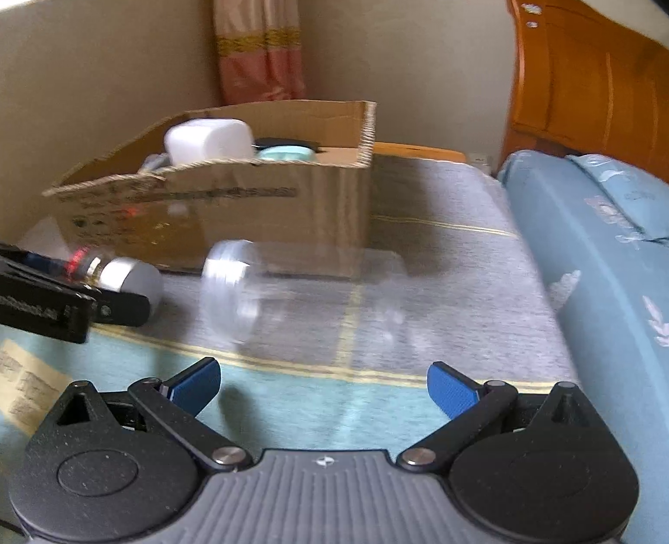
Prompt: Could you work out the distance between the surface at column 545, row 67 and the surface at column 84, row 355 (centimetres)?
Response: 117.5

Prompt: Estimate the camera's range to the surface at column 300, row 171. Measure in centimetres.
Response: 15.7

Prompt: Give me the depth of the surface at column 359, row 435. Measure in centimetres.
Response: 12.9

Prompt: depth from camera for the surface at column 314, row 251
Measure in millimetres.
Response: 187

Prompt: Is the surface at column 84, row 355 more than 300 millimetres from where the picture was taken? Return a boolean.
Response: false

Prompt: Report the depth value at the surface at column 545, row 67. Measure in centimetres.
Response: 67.5

